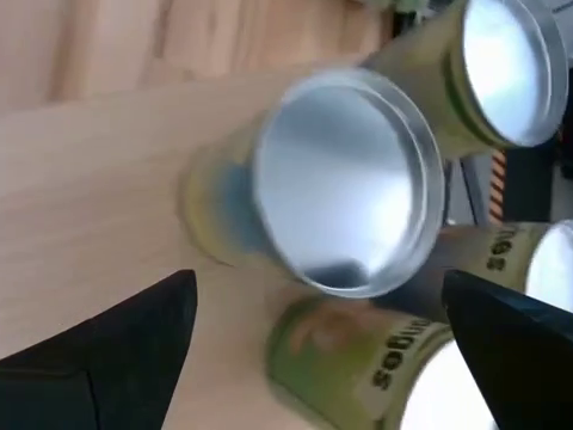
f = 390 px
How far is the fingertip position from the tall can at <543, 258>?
4.3 inches.

